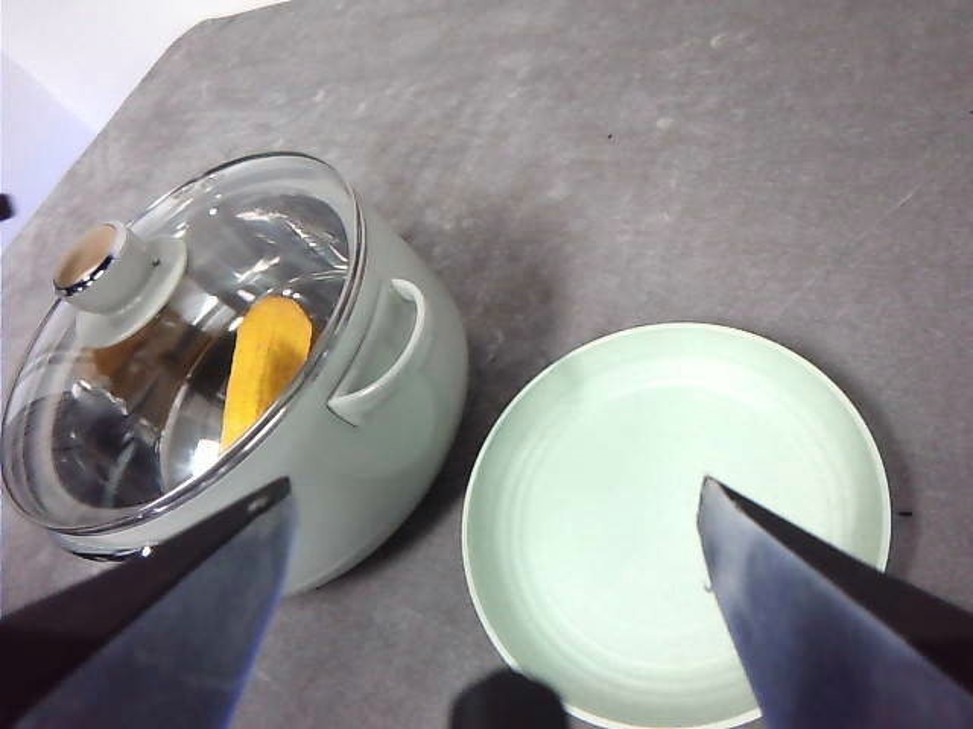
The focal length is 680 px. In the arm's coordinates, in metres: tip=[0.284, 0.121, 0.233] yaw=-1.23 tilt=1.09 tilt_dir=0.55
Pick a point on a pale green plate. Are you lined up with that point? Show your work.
Pale green plate: at (583, 555)
Where the gripper would land if lowered vertically: (681, 720)
Offset right in the image ≈ -0.037 m
Offset up in the image ≈ 0.080 m
Image right, in the arm's axes = (cos(yaw), sin(yaw)) = (cos(-1.23), sin(-1.23)) = (0.334, -0.942)
Image up, in the arm's axes = (-sin(yaw), cos(yaw)) = (0.942, 0.334)
Move = offset right · image right + offset up · image up = -0.037 · (0.334, -0.942) + 0.080 · (0.942, 0.334) = (0.063, 0.062) m
Goal = tip + move = (0.284, 0.121) + (0.063, 0.062) = (0.347, 0.183) m
Distance to move = √(0.063² + 0.062²) = 0.088 m
Lined up (within 0.02 m)? 0.088 ≥ 0.02, so no
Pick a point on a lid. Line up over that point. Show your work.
Lid: at (113, 416)
Where the gripper would land if lowered vertically: (681, 720)
Offset right in the image ≈ -0.301 m
Offset up in the image ≈ 0.172 m
Image right, in the arm's axes = (cos(yaw), sin(yaw)) = (cos(-1.23), sin(-1.23)) = (0.334, -0.942)
Image up, in the arm's axes = (-sin(yaw), cos(yaw)) = (0.942, 0.334)
Move = offset right · image right + offset up · image up = -0.301 · (0.334, -0.942) + 0.172 · (0.942, 0.334) = (0.061, 0.341) m
Goal = tip + move = (0.284, 0.121) + (0.061, 0.341) = (0.345, 0.462) m
Distance to move = √(0.061² + 0.341²) = 0.346 m
Lined up to begin with (within 0.02 m)? 0.346 ≥ 0.02, so no
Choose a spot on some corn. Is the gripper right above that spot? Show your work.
Corn: at (271, 348)
Where the gripper would land if lowered vertically: (681, 720)
Offset right in the image ≈ -0.200 m
Offset up in the image ≈ 0.202 m
Image right, in the arm's axes = (cos(yaw), sin(yaw)) = (cos(-1.23), sin(-1.23)) = (0.334, -0.942)
Image up, in the arm's axes = (-sin(yaw), cos(yaw)) = (0.942, 0.334)
Move = offset right · image right + offset up · image up = -0.200 · (0.334, -0.942) + 0.202 · (0.942, 0.334) = (0.123, 0.256) m
Goal = tip + move = (0.284, 0.121) + (0.123, 0.256) = (0.407, 0.377) m
Distance to move = √(0.123² + 0.256²) = 0.284 m
Lined up (within 0.02 m)? 0.284 ≥ 0.02, so no
